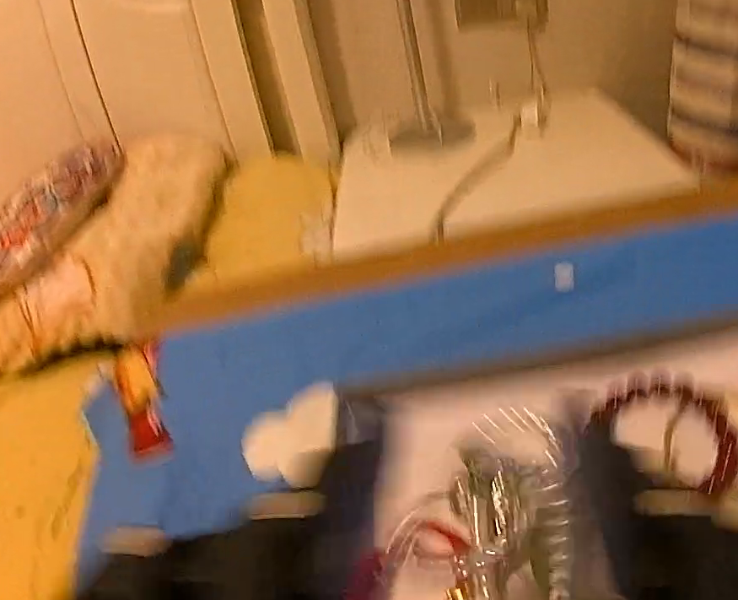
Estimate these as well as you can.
Q1. Distance from camera to the point at column 245, row 100: does it exceed 24 inches?
A1. Yes.

Q2. Measured from the camera, is the point at column 203, row 342 farther than the point at column 341, row 30?
A2. No.

Q3. How long would a straight line from the point at column 203, row 342 to the point at column 341, row 30 be? Reply in plain English.
A3. Around 28.9 inches, point to point.

Q4. Distance of the point at column 311, row 437 relative to the point at column 49, row 132? Reply in plain English.
A4. It comes to 40.4 inches.

Q5. what is the distance from camera to the point at column 162, row 232 minus the distance to the point at column 311, row 437
Reply in plain English.
A5. It's 18.4 inches deeper.

Q6. Give me the range from the camera to the point at column 49, row 132. Reply in plain English.
A6. The camera is 36.5 inches from the point at column 49, row 132.

Q7. Estimate the real-world distance between the point at column 654, row 433 and the point at column 245, row 100. Reply in plain English.
A7. Around 35.4 inches, point to point.

Q8. Please tell me the depth of the point at column 654, row 433 as seen from the camera. Reply in plain English.
A8. Depth: 8.6 inches.

